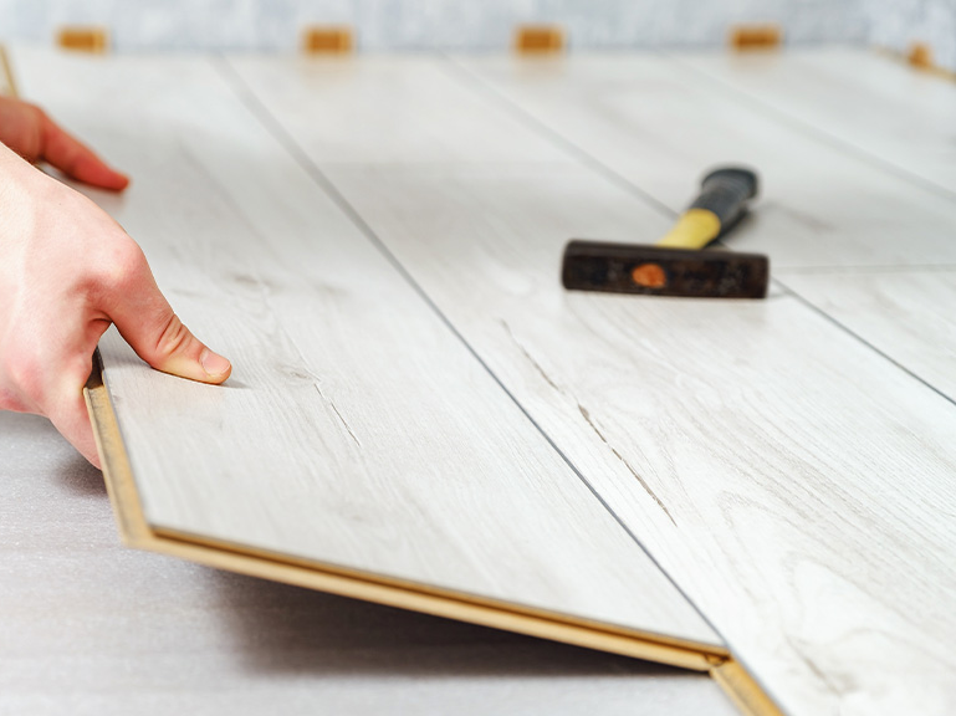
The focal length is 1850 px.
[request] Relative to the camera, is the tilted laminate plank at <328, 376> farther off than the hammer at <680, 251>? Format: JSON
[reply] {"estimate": false}
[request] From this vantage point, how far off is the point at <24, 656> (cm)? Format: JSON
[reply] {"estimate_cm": 77.2}
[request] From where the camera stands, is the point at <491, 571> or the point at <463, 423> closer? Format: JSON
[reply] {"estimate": "point at <491, 571>"}
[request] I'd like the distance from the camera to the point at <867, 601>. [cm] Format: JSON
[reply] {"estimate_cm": 78.9}
